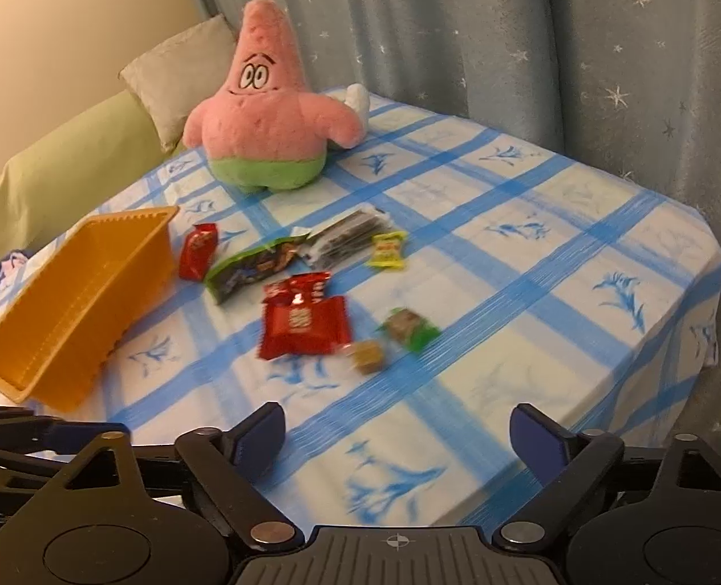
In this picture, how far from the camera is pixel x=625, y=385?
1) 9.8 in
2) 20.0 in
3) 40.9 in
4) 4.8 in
1
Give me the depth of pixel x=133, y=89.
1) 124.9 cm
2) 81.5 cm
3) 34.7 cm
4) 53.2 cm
1
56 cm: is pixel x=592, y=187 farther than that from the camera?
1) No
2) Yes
1
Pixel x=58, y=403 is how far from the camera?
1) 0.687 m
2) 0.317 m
2
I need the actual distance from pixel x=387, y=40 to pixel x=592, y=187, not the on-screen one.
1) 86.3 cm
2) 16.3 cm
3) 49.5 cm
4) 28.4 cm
3
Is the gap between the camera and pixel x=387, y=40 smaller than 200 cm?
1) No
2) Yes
2
